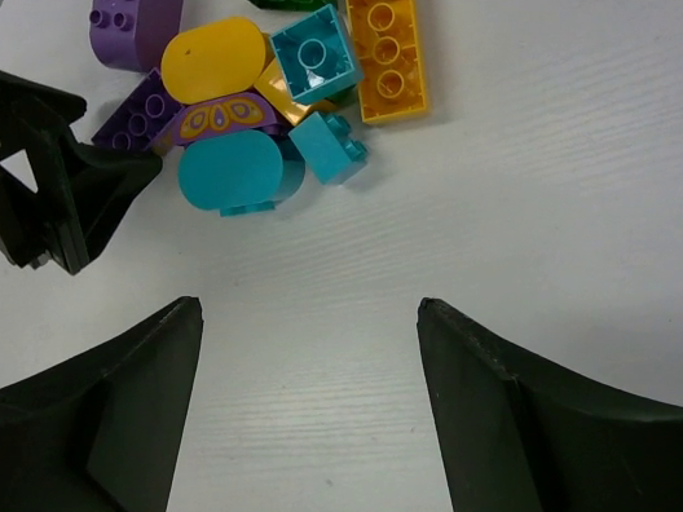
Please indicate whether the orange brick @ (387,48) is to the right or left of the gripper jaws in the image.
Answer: right
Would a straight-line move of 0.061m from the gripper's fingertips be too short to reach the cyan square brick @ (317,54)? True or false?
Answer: True
